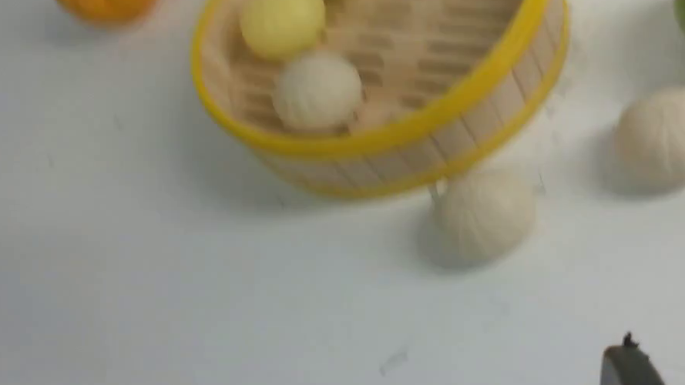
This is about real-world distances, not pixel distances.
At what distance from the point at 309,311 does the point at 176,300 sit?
0.10 m

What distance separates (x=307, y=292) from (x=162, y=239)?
4.95 inches

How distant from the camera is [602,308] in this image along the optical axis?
1.047ft

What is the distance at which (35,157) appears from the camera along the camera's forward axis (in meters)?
0.59

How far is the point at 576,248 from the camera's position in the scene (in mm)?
339

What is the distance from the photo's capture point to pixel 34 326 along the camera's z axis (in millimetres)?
490

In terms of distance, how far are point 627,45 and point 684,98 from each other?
83 millimetres

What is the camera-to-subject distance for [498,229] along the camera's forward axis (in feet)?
1.09

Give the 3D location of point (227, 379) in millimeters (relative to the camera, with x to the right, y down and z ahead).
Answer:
(-65, 106, 397)

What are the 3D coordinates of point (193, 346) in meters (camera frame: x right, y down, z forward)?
(-0.088, 0.091, 0.419)

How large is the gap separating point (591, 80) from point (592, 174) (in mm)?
62

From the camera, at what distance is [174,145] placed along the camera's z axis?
517mm

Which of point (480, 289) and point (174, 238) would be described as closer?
point (480, 289)

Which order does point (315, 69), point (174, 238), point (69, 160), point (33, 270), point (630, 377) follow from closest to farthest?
point (630, 377)
point (315, 69)
point (174, 238)
point (33, 270)
point (69, 160)

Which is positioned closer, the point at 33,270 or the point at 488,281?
the point at 488,281

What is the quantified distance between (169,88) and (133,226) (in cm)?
12.0

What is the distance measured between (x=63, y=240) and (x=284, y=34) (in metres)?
0.22

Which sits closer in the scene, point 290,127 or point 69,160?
point 290,127

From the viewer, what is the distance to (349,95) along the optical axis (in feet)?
1.29

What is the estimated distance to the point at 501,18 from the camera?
40.1cm

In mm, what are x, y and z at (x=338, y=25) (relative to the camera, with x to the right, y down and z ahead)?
(-2, -108, 460)

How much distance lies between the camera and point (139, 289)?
461 millimetres

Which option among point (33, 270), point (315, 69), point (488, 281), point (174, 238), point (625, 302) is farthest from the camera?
point (33, 270)
